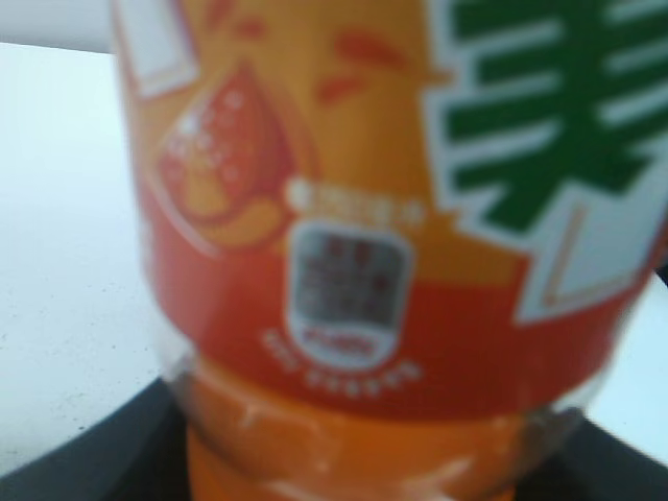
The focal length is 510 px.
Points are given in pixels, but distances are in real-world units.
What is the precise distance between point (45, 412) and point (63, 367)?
1.7 cm

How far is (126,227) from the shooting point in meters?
0.228

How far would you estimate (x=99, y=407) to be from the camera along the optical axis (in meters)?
0.156

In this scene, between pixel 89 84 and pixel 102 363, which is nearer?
pixel 102 363

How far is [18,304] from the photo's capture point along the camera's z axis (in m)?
0.183

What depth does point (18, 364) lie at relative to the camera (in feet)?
0.535

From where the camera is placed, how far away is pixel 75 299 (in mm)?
189

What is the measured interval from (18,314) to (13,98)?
0.597ft

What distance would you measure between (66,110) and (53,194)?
0.090 meters

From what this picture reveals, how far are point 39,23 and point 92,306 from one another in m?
0.302

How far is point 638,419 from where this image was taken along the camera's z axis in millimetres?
193

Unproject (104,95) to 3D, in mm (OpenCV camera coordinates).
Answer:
(-147, -89, 326)

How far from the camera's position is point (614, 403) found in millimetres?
197

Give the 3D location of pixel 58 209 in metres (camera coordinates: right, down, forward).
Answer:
(-0.123, -0.012, 0.229)

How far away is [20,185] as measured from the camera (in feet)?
0.781

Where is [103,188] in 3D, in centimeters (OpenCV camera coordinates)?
(-11.2, -2.3, 24.8)

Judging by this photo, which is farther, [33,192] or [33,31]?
[33,31]

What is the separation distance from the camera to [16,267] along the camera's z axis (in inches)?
7.74

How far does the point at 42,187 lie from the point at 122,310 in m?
0.092

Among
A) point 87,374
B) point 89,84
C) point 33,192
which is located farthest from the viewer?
point 89,84

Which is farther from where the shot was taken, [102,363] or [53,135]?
[53,135]

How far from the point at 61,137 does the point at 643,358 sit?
0.304 meters

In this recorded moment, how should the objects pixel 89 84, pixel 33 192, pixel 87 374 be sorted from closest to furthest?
pixel 87 374 < pixel 33 192 < pixel 89 84
